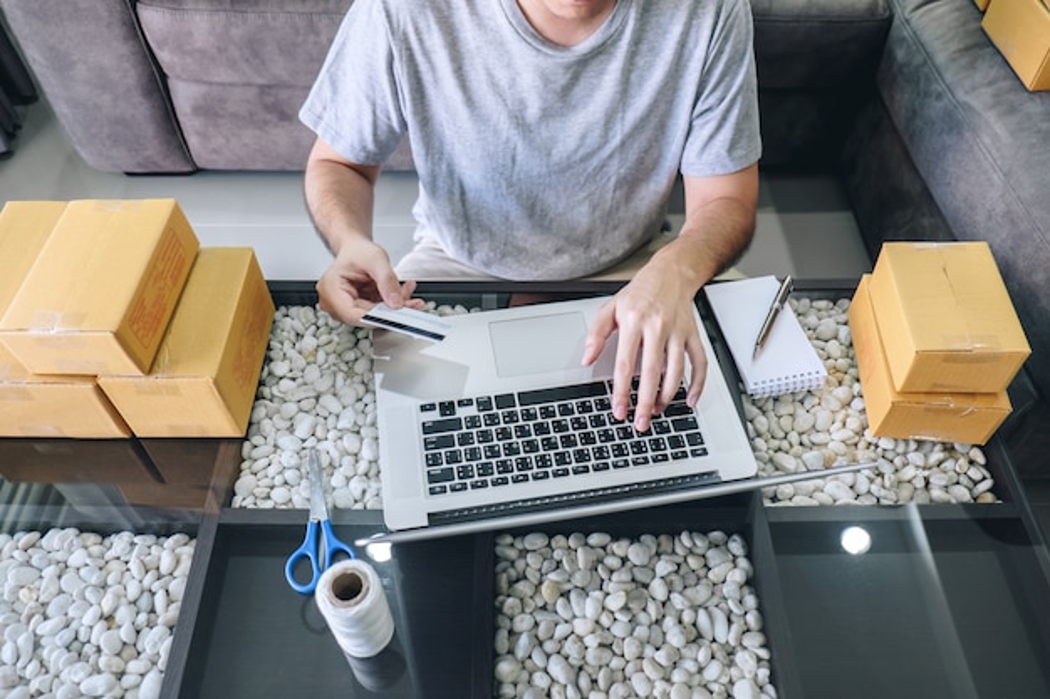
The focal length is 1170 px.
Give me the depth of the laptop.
114.4cm

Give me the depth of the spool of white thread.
96.6cm

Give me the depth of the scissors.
109.0cm

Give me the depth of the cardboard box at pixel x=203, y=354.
113.1cm

